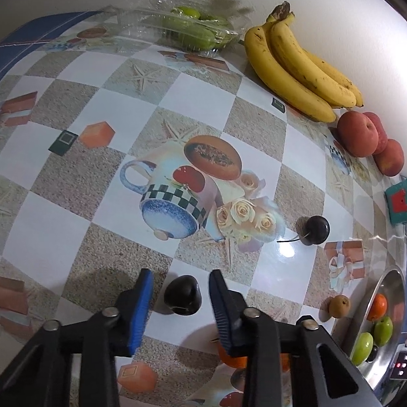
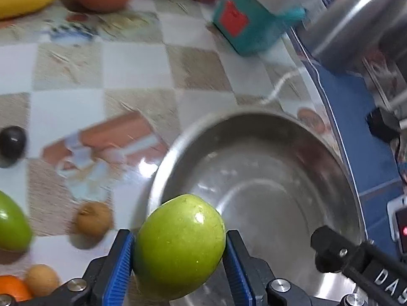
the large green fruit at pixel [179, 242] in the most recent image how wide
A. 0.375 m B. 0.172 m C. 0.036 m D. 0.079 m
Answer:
C. 0.036 m
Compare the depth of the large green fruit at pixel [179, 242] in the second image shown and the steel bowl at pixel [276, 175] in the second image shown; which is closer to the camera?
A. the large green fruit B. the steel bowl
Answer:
A. the large green fruit
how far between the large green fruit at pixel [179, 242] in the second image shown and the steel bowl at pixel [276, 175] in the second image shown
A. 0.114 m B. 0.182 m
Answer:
B. 0.182 m
